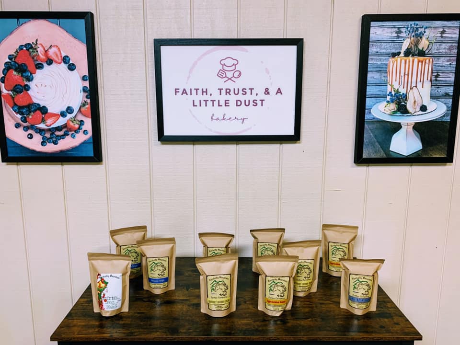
Prompt: Would a 0.77 feet slot accommodate the brown paper bag at [109, 282] widthwise?
Response: yes

Prompt: Tell me the actual length of the brown paper bag at [109, 282]. Use feet. Just the number.
Response: 0.7

Prompt: Give me the depth of the brown paper bag at [109, 282]. Use feet. Just the number.
Response: 5.7

